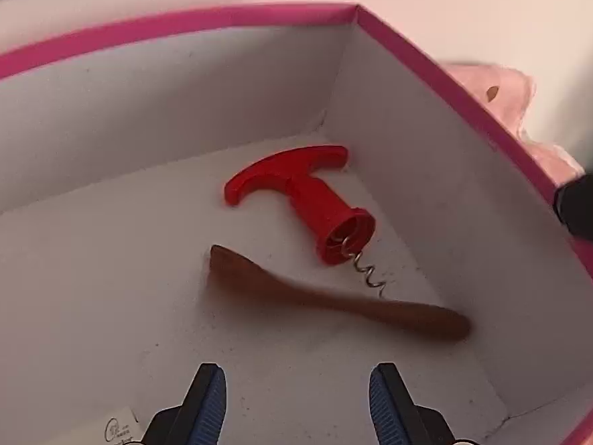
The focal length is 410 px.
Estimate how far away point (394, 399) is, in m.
0.095
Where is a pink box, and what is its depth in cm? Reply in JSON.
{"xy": [176, 21], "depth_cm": 17.5}
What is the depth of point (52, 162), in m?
0.203
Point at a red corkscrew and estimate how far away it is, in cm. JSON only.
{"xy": [303, 198], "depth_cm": 23.2}
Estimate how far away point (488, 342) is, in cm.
20.2
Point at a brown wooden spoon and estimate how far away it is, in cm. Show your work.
Position in the image: (336, 300)
Edges: (209, 264), (468, 335)
Span in pixels = √((468 − 209)² + (335 − 264)²) = 269 px
Actual span ≈ 14.6 cm
Distance = focal length × actual span ÷ span in pixels = 410 × 14.6 ÷ 269 = 22.3 cm
